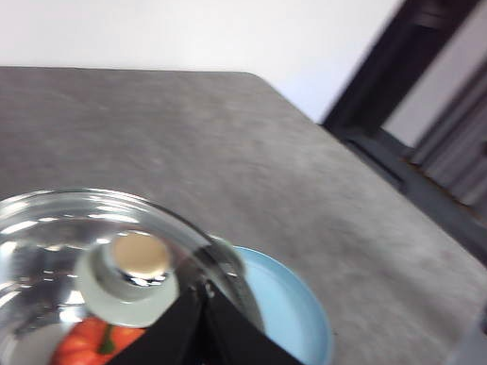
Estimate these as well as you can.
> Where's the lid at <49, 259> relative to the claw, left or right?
left
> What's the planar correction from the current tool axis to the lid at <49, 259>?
left by 131 mm, then down by 99 mm
